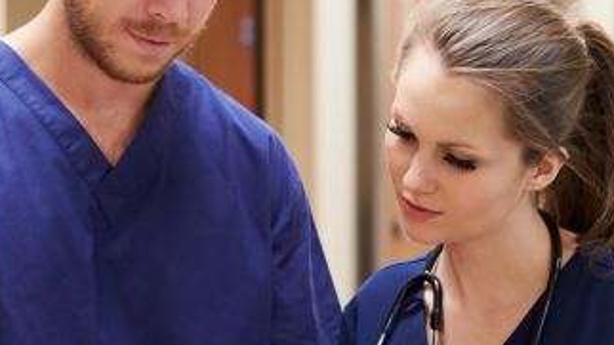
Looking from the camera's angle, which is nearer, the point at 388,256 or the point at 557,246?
the point at 557,246

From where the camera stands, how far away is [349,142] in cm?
511

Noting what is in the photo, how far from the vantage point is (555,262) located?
1.62 meters

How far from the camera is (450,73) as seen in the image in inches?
60.8

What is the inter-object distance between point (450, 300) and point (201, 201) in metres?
0.27

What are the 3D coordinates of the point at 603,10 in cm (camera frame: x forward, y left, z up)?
(840, -151, 83)

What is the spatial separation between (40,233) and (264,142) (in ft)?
0.95

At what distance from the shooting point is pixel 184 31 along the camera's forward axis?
1547 mm

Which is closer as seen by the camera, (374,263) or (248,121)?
(248,121)

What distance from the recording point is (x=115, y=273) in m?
1.62

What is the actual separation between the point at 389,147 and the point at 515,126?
0.12m

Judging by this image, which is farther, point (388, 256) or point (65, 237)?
point (388, 256)

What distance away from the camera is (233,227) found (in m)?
1.68

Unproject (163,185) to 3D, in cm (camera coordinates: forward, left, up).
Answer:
(166, 14, -1)

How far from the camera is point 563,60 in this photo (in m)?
1.60

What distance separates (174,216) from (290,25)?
3.11 meters

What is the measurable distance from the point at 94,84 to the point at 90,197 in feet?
0.37

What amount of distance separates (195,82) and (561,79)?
39 cm

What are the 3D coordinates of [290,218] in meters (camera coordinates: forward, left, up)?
(1.75, 0.02, -0.05)

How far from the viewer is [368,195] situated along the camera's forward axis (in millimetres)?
5191

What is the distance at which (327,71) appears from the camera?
4872 millimetres
